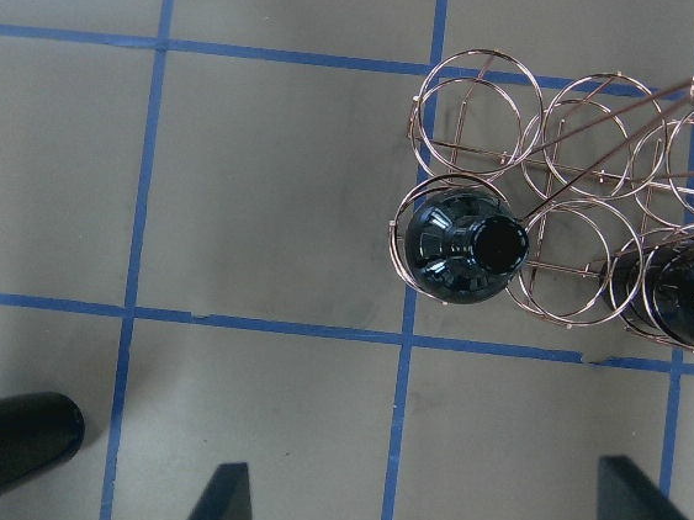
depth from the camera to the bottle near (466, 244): 25.2 cm
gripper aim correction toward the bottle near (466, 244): 2.7 cm to the right, 5.8 cm up
